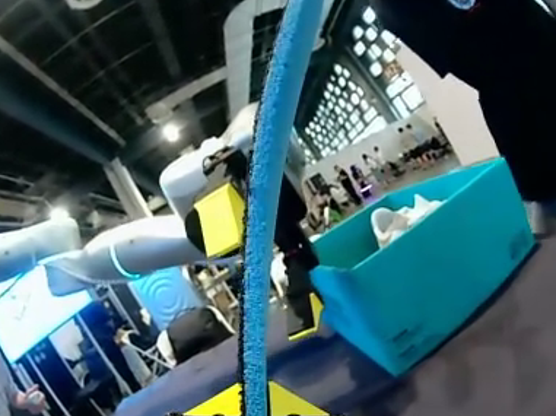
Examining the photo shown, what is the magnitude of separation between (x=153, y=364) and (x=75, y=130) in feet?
15.43

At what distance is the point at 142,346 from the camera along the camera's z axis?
146.59 inches

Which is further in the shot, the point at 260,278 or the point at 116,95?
the point at 116,95

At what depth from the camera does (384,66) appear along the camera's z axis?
667.5 centimetres

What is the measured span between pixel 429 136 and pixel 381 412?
7526mm

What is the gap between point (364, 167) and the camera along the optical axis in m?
7.50

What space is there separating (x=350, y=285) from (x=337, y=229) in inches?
14.82

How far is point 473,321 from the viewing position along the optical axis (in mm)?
290

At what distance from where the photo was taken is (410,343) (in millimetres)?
285

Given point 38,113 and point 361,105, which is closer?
point 38,113

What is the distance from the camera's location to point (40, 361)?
191.9 centimetres

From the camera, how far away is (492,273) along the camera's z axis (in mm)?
315

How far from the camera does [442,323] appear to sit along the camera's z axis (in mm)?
294

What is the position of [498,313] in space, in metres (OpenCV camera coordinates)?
(0.258, 0.104, 0.273)

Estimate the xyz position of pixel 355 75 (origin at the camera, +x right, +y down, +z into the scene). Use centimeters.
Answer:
(204.6, -360.3, 749.0)

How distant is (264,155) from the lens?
7.0 cm

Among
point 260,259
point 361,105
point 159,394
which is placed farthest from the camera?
point 361,105

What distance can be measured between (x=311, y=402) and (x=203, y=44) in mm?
6588

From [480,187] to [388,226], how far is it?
0.27 m

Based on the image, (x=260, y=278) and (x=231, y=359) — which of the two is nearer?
(x=260, y=278)

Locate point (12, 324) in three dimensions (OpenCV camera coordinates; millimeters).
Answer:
(-1982, 748, 1523)

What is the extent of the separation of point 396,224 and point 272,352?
1.118 ft

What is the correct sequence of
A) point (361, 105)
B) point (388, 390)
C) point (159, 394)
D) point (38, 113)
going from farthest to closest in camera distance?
1. point (361, 105)
2. point (38, 113)
3. point (159, 394)
4. point (388, 390)
